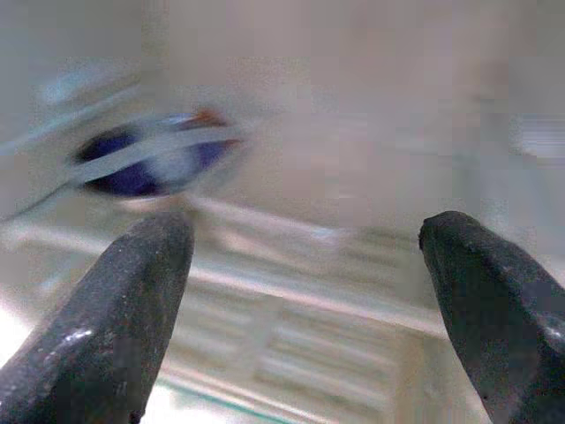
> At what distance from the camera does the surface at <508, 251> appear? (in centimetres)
It's roughly 7.2 centimetres from the lens.
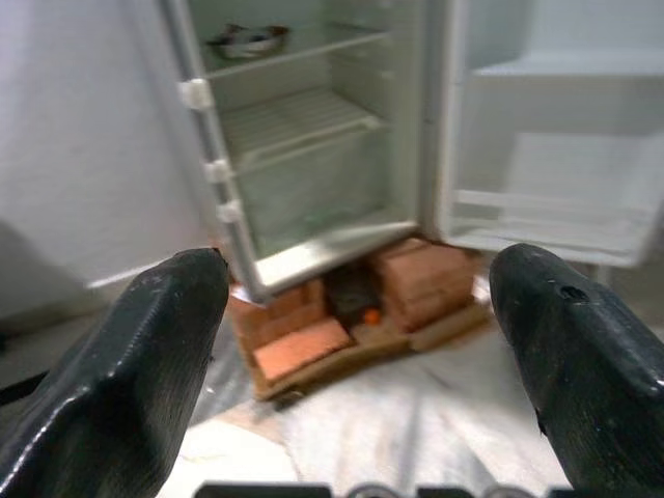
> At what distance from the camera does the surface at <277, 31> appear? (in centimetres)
It's roughly 76.8 centimetres from the lens.
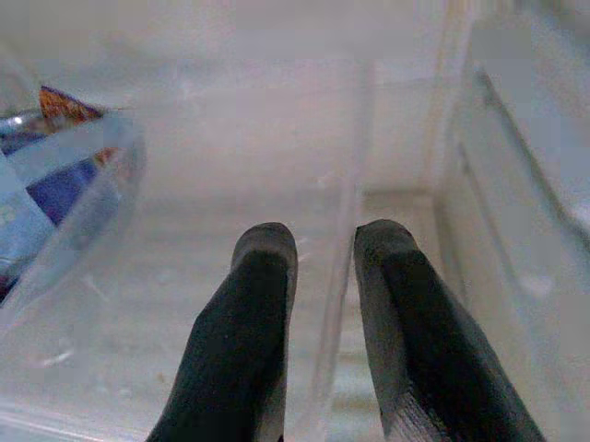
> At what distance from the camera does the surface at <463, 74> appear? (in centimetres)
It's roughly 23.6 centimetres from the lens.
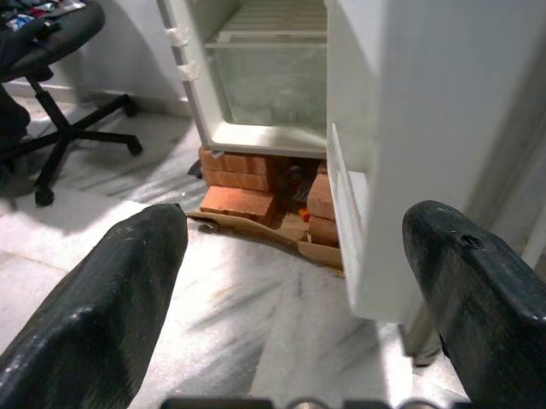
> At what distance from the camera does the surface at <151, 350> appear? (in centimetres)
It's roughly 7.9 centimetres from the lens.
